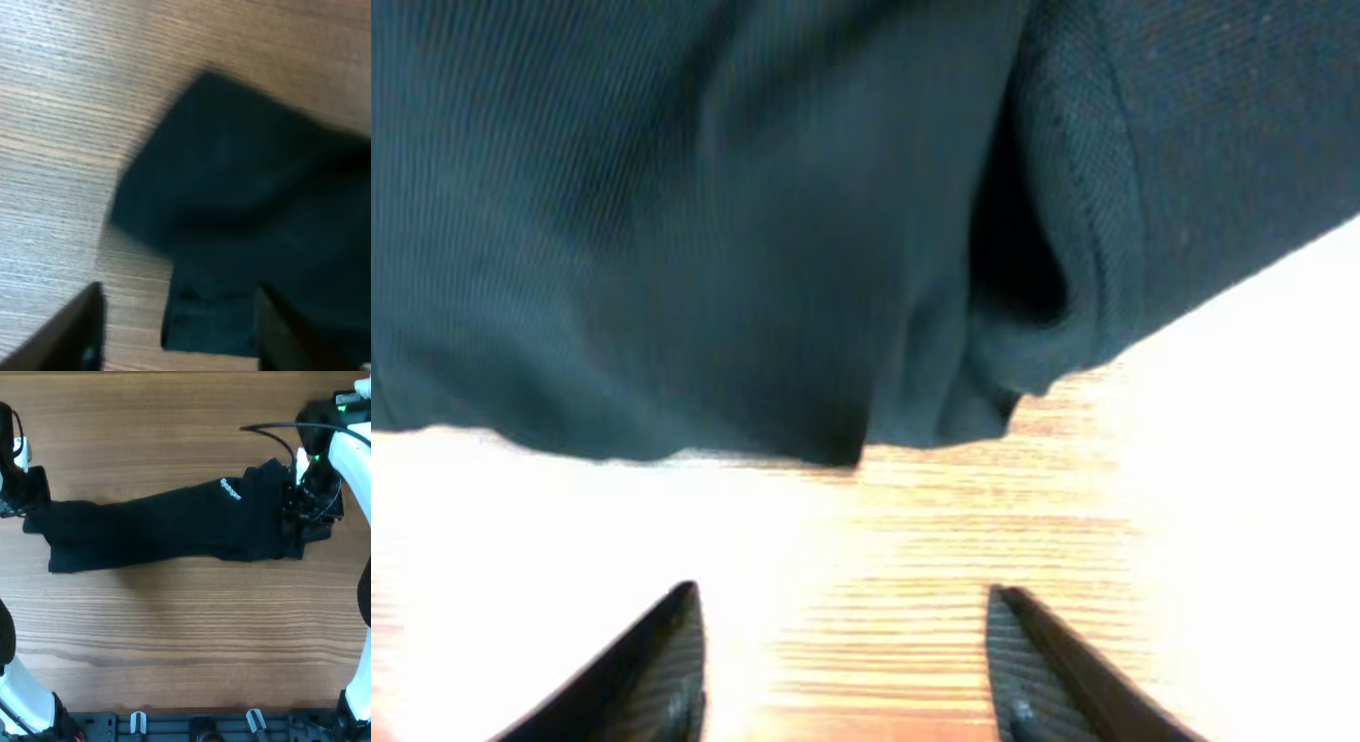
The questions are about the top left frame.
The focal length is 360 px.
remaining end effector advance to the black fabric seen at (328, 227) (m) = 0.090
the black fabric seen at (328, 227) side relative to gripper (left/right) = right
